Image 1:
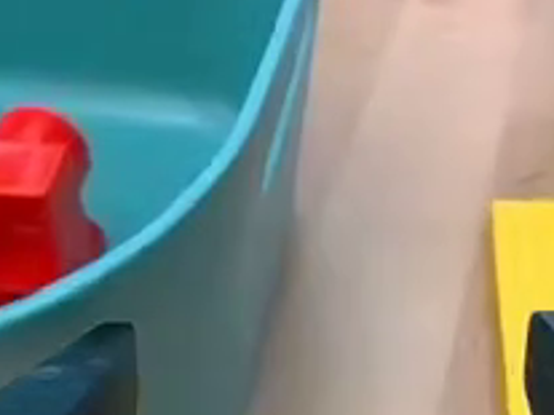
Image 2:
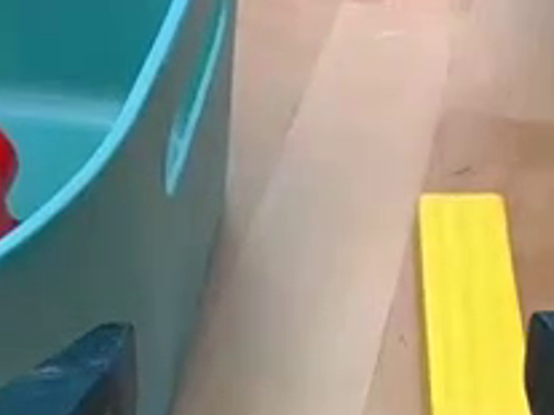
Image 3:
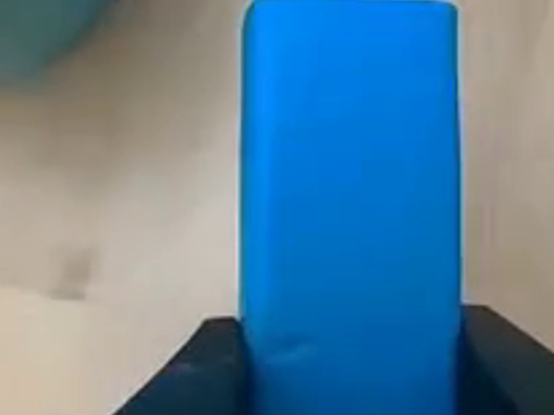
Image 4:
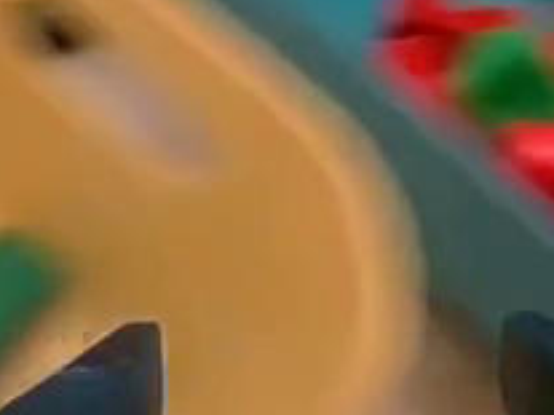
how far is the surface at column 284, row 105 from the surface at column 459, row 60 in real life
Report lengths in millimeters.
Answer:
About 162 millimetres, straight-line.
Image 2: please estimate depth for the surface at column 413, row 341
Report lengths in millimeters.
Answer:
It's 234 millimetres away.
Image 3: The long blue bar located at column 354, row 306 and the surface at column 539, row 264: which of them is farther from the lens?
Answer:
Farther: the surface at column 539, row 264
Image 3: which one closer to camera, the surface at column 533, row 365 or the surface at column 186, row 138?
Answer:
the surface at column 533, row 365
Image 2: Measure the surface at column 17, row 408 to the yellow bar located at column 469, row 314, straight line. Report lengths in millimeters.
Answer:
About 161 millimetres.
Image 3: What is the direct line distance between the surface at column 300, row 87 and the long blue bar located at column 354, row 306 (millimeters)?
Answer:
My estimate is 25 millimetres.
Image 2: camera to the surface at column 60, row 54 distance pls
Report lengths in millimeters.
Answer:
It's roughly 272 millimetres from the lens.
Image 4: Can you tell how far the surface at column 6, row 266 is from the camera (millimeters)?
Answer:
Depth: 237 millimetres.
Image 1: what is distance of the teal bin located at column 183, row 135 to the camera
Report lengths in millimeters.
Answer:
Estimated at 281 millimetres.
